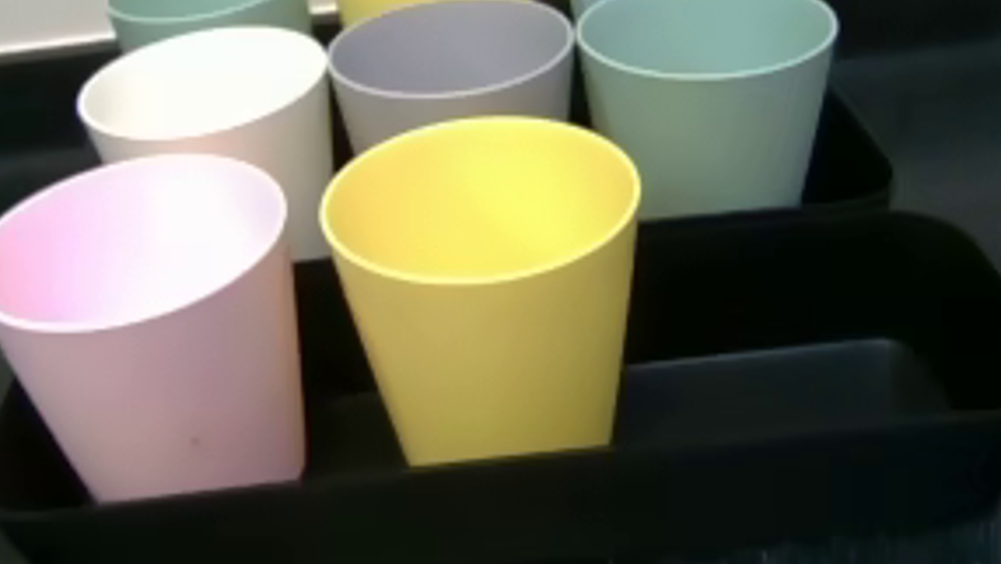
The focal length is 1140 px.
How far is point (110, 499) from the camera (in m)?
0.280
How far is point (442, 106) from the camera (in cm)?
31.9
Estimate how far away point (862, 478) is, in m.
0.265
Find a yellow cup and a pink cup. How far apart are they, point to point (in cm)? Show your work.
Yellow cup: at (481, 208), depth: about 30.4 cm
Pink cup: at (131, 267), depth: about 29.6 cm
Difference in the image plane: about 9.3 cm
Depth difference = 30.4 - 29.6 = 0.8 cm
Straight-line distance = sqrt(difference in the image plane^2 + depth difference^2) = sqrt(9.3^2 + 0.8^2) = 9.3 cm
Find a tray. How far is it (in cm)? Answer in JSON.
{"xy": [838, 383], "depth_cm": 32.9}
